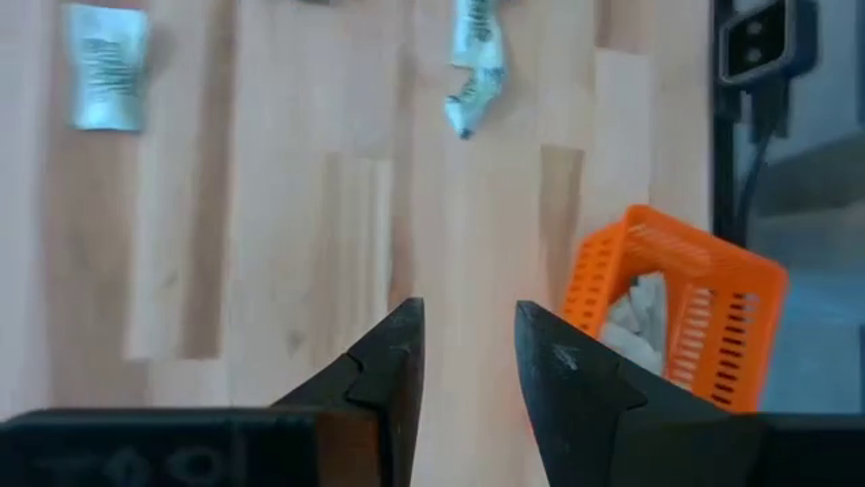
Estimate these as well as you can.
forward reach from the jaw tips to the orange bin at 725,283 = 14.9 cm
claw tip to the green packet at 106,31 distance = 24.4 cm
L/R of the orange bin w.r.t. gripper = right
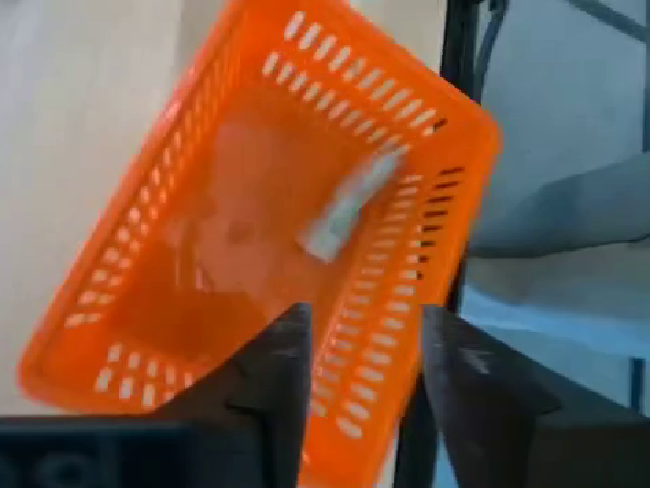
forward reach from the jaw tips to the orange bin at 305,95 = 11.0 cm
L/R of the orange bin w.r.t. gripper = left
